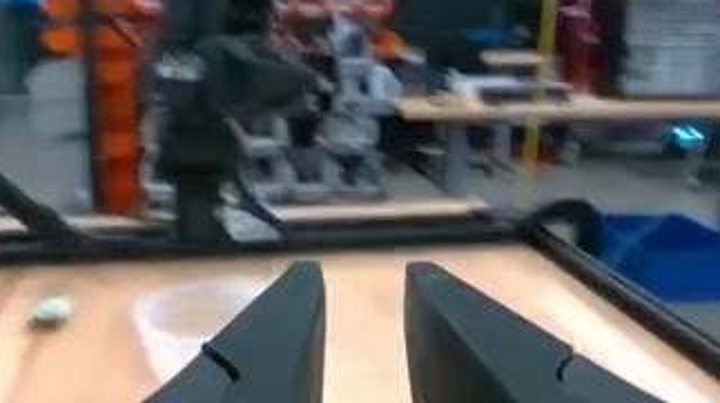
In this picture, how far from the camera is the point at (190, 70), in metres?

0.567

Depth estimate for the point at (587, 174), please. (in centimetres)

451.6

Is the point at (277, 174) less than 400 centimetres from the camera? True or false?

true

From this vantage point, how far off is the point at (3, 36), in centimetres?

493.0

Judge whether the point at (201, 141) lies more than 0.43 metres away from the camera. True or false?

true

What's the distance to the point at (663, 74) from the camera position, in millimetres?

2710

